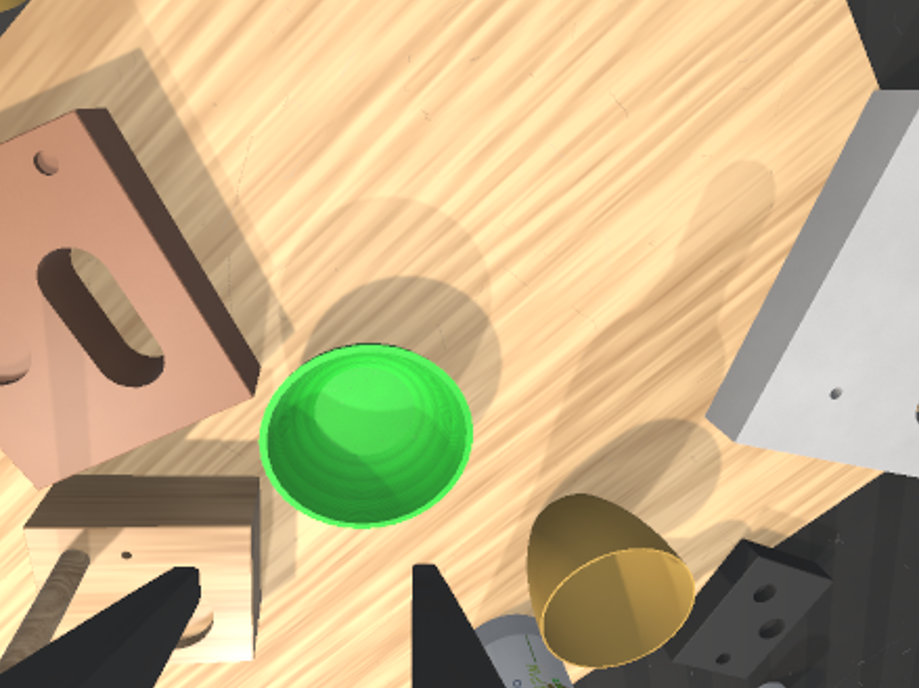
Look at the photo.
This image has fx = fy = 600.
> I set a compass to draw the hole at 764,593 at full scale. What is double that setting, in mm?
15 mm
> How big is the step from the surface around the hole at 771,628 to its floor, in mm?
7 mm
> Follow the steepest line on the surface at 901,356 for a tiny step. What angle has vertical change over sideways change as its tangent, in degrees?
0 degrees
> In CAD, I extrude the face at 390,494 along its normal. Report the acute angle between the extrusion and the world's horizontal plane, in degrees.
28 degrees
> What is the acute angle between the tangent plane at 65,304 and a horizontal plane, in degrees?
89 degrees
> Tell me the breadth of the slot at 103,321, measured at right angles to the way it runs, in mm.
24 mm
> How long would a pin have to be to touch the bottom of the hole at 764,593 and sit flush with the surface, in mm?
7 mm
